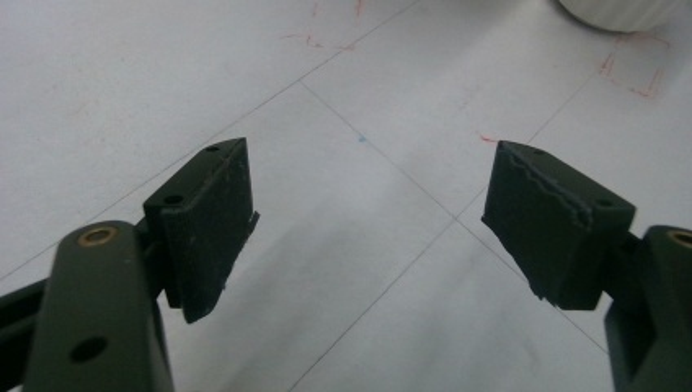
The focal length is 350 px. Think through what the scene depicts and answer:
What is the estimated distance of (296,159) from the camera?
14.3 centimetres

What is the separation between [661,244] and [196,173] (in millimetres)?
96

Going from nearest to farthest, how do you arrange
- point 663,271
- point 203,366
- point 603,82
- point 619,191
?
point 663,271
point 203,366
point 619,191
point 603,82

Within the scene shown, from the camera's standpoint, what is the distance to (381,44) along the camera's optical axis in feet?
0.57

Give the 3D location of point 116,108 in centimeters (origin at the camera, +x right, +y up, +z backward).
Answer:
(-9.7, 3.7, -15.0)

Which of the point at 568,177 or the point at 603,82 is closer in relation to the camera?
the point at 568,177

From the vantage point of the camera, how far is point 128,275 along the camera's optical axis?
0.06 m

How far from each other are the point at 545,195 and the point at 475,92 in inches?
3.81

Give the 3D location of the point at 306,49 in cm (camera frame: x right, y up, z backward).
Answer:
(-1.8, 7.0, -17.0)

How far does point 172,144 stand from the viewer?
14.4cm

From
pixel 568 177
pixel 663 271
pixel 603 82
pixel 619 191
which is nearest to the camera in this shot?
pixel 663 271

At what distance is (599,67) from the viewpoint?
174mm

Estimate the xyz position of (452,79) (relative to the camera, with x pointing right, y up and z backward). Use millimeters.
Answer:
(51, 55, -167)

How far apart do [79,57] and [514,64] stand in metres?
0.21

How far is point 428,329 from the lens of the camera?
4.63 inches

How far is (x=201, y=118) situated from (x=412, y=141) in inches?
3.55

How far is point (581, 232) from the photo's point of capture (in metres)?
0.07

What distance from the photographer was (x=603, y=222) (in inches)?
2.75

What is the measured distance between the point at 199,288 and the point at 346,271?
5.8 centimetres

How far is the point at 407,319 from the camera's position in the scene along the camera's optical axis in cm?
11.9

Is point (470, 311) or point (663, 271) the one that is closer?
point (663, 271)

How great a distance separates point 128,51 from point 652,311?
20.6 centimetres

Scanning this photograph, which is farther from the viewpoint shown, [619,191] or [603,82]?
[603,82]
